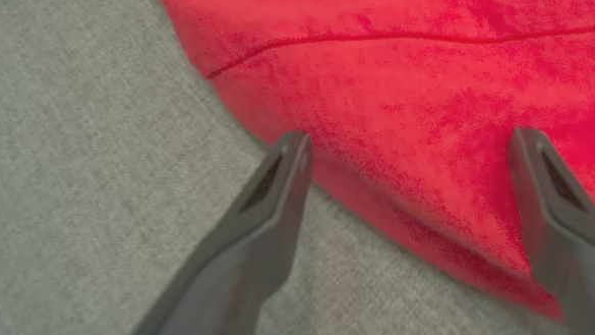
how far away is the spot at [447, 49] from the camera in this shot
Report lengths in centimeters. 11.8 cm
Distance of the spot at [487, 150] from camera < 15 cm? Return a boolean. true
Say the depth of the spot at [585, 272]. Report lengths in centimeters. 6.8 cm
